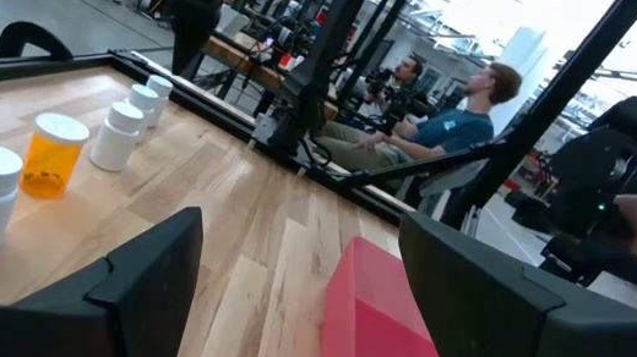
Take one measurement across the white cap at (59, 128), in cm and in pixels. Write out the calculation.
Actual size ≈ 4.4 cm
Opposite edges: (36, 118), (86, 139)
Apparent size = √((86 − 36)² + (139 − 118)²) = 54 px
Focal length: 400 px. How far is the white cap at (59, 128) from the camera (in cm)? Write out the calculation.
Distance from the camera = focal length × actual size / apparent size = 400 × 4.4 / 54 = 32.6 cm
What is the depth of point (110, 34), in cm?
410.1
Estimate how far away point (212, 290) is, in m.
0.361
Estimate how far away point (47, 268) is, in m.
0.292
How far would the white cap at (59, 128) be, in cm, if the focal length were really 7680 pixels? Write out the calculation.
Distance from the camera = focal length × actual size / apparent size = 7680 × 4.4 / 54 = 625.8 cm
